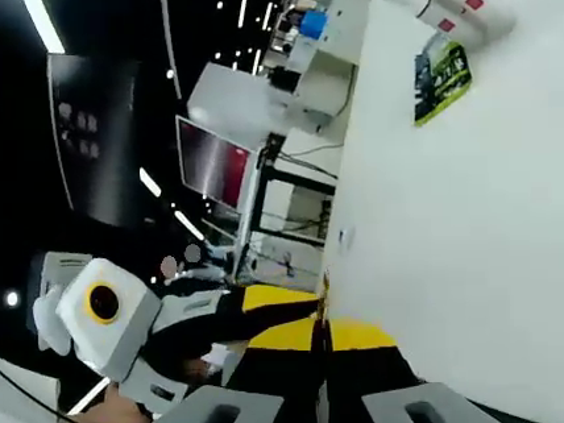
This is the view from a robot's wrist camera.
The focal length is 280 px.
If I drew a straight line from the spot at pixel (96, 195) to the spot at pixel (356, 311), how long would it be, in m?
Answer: I get 0.886 metres.
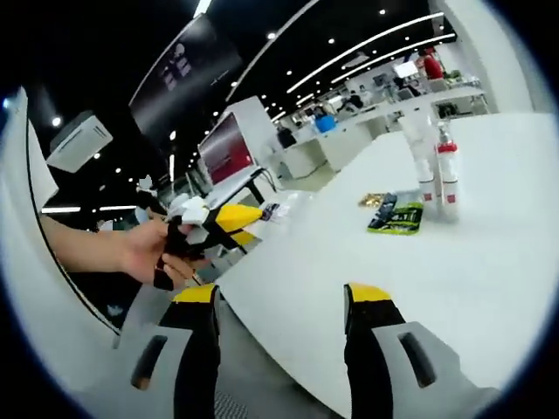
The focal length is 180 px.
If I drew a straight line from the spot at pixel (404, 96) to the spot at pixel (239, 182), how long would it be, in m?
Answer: I get 3.980 metres.
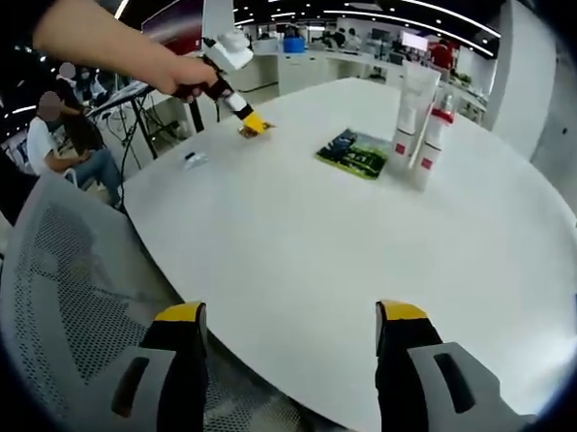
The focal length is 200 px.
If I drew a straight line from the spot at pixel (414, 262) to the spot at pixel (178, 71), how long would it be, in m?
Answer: I get 0.401 metres.
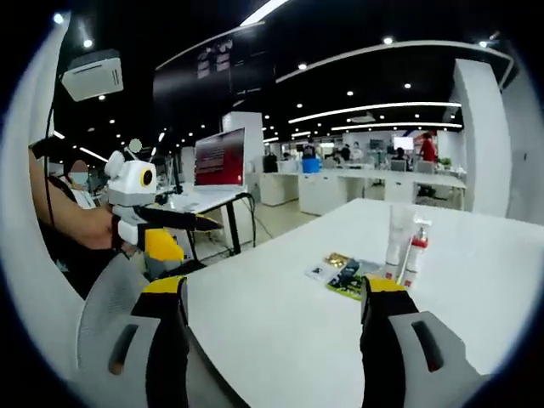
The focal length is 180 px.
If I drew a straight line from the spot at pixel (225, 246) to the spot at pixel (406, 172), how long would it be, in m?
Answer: I get 3.177 metres.
